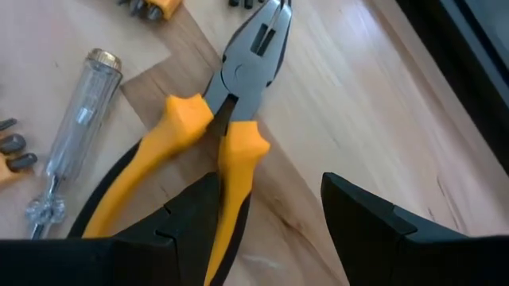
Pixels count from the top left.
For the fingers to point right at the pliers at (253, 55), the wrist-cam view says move up.
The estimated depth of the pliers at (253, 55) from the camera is 109 mm.
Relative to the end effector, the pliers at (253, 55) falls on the left.
